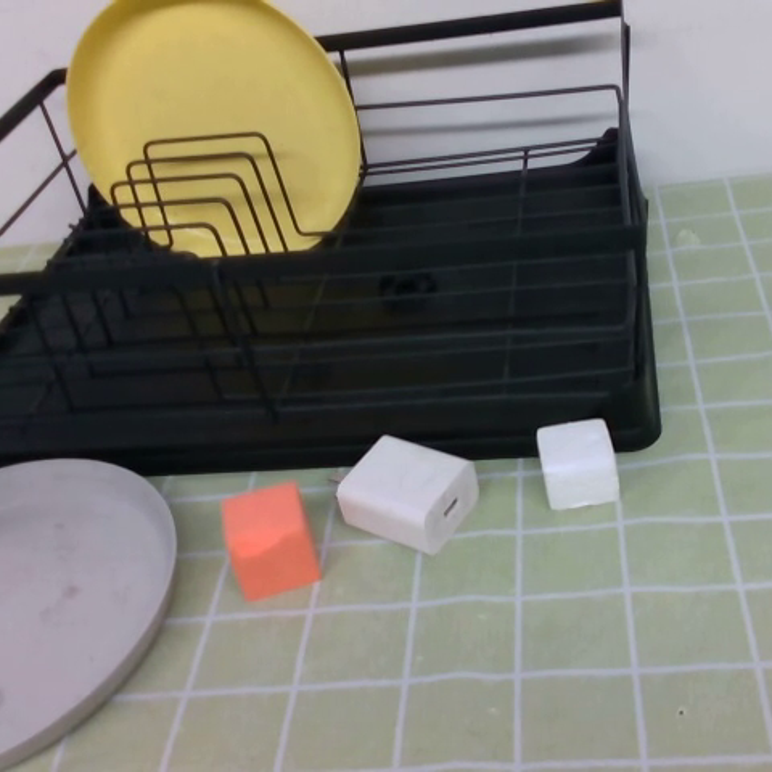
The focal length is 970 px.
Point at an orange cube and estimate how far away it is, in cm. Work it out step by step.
Position in the image: (267, 531)
Edges: (255, 490), (282, 591)
Size in the image = sqrt((282 - 255)**2 + (591 - 490)**2) = 105 px
True size ~ 5.0 cm
Distance = focal length * true size / size in the image = 970 * 5.0 / 105 = 46.2 cm
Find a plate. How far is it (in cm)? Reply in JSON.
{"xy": [66, 539], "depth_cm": 51.5}
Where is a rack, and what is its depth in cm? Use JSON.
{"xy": [470, 312], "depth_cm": 61.0}
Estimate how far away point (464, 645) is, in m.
0.437
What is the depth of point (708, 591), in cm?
44.6
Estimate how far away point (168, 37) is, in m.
0.600
